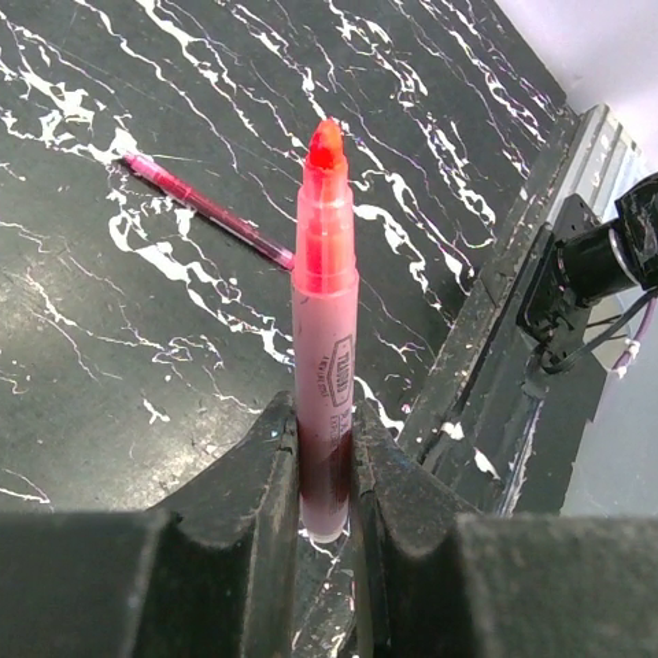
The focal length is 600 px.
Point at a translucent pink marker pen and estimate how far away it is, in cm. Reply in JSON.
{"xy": [325, 277], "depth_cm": 9.3}
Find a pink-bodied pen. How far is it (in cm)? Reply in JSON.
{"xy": [144, 165], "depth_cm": 32.7}
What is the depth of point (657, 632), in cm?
3.0
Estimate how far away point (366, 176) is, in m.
0.441
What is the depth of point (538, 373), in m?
0.491
